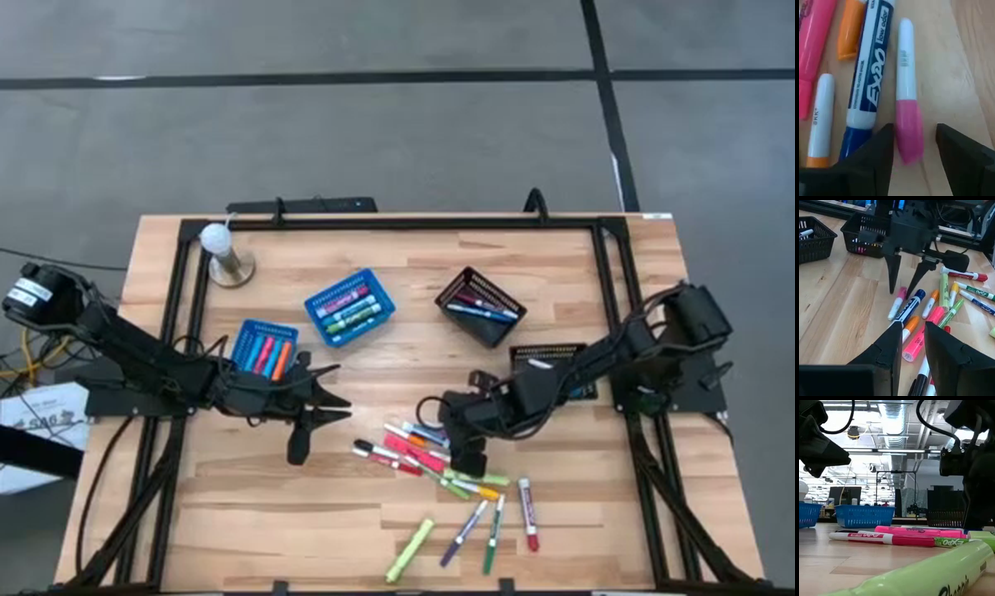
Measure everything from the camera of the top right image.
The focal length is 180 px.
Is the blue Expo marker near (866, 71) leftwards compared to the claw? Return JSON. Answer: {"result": true}
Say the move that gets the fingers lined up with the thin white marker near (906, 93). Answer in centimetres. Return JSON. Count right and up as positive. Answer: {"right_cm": -0.6, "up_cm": 2.3}
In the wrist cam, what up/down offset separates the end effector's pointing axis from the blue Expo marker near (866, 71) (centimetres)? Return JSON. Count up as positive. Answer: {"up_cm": 3.6}
